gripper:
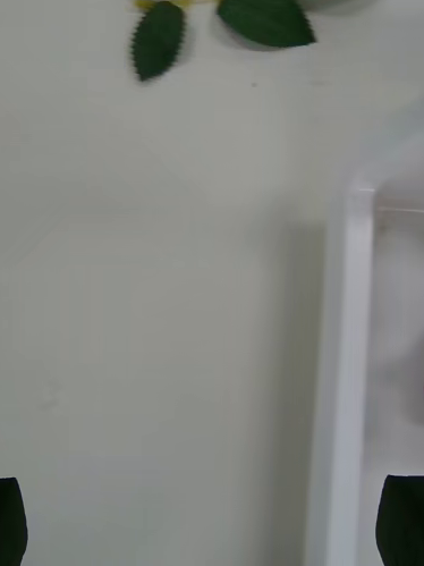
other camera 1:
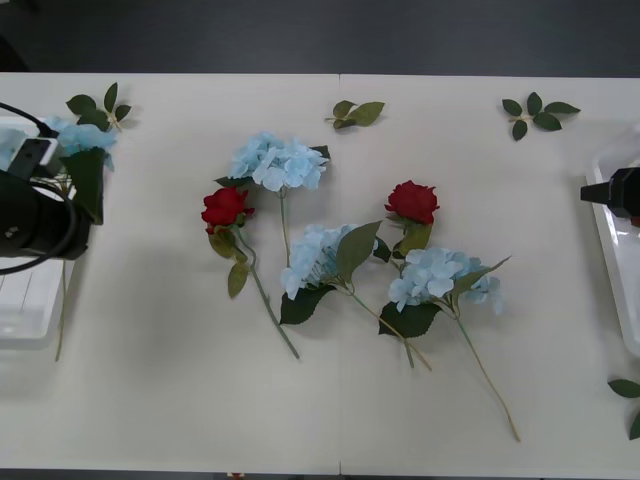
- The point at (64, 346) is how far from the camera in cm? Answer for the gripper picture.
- About 23.5 cm.
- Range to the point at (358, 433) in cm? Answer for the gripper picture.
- About 19.1 cm.
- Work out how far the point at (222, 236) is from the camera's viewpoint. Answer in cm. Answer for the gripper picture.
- About 23.7 cm.
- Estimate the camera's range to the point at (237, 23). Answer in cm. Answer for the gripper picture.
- About 24.2 cm.
